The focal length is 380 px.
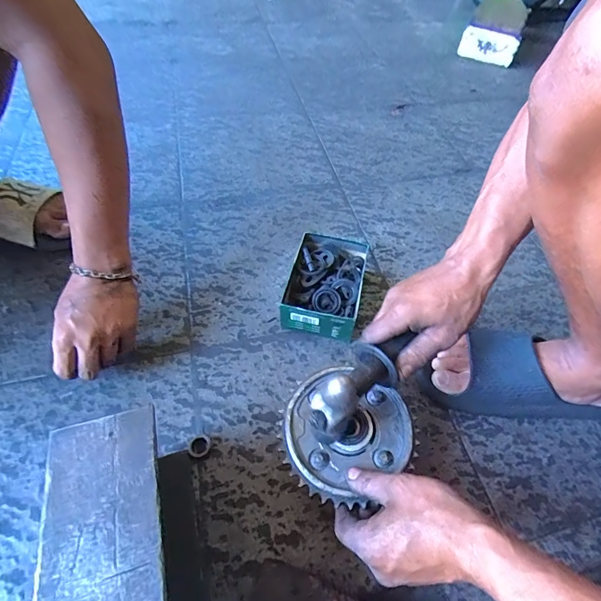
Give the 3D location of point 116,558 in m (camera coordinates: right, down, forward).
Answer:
(-0.117, 0.165, 0.257)

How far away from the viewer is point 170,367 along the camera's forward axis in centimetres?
49.4

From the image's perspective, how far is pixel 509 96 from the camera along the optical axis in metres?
0.971

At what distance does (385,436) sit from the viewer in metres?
0.395

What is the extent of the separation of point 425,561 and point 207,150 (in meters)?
0.750

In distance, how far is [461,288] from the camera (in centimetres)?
34.4

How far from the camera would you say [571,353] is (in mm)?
418

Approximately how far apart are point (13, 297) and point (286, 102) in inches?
27.18

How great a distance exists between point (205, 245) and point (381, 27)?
3.709 feet

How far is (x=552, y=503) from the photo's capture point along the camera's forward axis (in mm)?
410

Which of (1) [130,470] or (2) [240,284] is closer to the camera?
(1) [130,470]

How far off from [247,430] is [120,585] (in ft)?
0.688

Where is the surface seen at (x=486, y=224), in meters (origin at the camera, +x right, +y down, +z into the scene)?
(0.182, -0.075, 0.359)

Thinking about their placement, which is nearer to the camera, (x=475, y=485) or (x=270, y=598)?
(x=270, y=598)

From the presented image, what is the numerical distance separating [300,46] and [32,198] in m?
0.912

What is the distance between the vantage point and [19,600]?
0.360m

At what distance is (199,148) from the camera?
0.773 metres

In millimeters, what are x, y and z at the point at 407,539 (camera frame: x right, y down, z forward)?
(81, 180, 290)

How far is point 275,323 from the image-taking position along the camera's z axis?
0.538m

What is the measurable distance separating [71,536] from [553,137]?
395 mm

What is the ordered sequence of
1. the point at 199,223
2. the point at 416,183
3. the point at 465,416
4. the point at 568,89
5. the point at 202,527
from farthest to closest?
the point at 416,183 → the point at 199,223 → the point at 465,416 → the point at 202,527 → the point at 568,89

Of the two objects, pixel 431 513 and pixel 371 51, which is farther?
pixel 371 51

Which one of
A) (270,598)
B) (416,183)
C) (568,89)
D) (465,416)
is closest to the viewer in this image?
(568,89)
